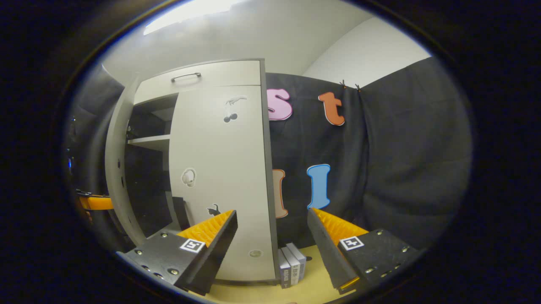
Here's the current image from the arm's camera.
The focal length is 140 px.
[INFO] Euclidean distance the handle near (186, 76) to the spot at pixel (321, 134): 723 mm
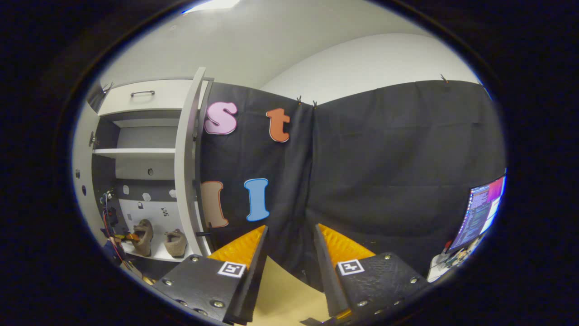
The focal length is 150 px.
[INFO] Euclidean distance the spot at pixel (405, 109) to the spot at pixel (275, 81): 2205 mm
